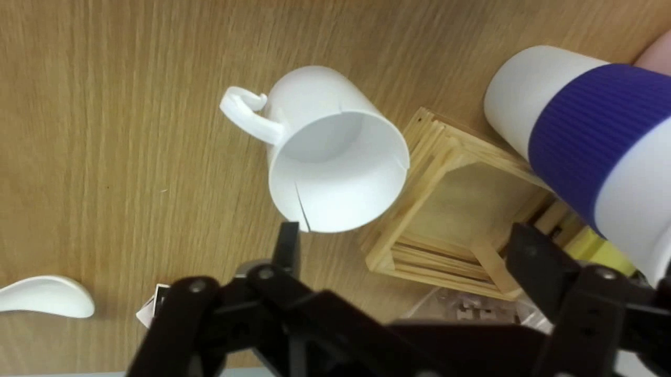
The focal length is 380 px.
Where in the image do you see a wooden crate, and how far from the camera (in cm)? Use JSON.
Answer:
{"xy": [456, 210], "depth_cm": 34.2}

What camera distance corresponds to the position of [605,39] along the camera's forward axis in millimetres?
275

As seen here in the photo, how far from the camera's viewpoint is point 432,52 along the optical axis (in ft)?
0.819

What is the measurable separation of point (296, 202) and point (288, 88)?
6.6 centimetres

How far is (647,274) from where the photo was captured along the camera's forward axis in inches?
6.97

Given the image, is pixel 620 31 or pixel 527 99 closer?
pixel 527 99

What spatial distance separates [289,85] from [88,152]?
0.131m

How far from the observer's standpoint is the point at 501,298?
1.137ft

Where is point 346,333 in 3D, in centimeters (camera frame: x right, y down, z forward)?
(0.2, 3.1, 8.4)

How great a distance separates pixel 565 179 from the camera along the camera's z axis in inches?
8.65

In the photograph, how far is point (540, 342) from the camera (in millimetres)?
88

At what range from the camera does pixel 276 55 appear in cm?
22.8

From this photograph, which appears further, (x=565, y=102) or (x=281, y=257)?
(x=565, y=102)

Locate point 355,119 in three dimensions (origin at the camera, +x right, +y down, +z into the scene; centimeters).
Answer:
(1.3, -4.6, 24.7)

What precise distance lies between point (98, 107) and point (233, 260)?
0.151 metres

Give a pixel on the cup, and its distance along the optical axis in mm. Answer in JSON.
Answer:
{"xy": [319, 94], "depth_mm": 202}

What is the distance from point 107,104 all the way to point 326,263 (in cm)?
20.9

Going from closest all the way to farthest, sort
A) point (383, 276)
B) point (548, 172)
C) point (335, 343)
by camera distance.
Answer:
point (335, 343) → point (548, 172) → point (383, 276)

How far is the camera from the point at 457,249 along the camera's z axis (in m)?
0.373
